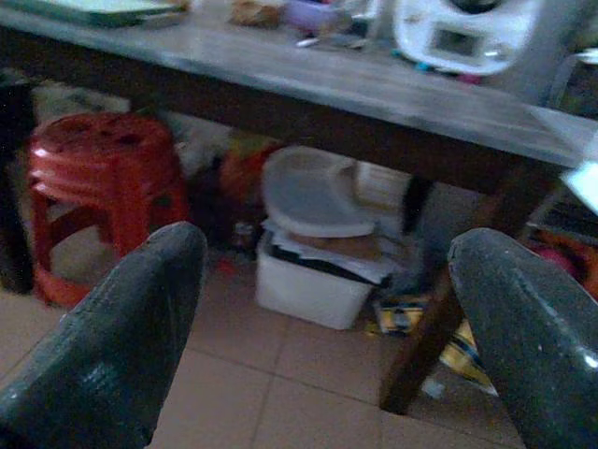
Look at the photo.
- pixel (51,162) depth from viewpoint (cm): 75
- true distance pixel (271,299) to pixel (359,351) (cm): 27
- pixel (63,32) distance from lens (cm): 54
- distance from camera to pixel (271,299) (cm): 104
